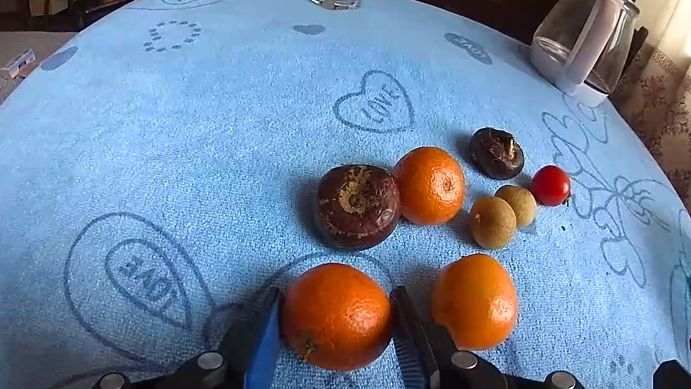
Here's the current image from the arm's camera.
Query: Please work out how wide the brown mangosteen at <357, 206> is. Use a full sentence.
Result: Measured across, the brown mangosteen at <357, 206> comes to 1.4 inches.
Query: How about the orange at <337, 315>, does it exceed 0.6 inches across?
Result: Yes.
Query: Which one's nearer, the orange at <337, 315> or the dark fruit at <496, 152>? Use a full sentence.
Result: Depth-wise, of the orange at <337, 315> and the dark fruit at <496, 152>, the nearer is the orange.
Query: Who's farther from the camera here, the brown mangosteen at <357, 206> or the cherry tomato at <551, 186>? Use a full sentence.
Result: Of the brown mangosteen at <357, 206> and the cherry tomato at <551, 186>, the one with the larger depth is the cherry tomato.
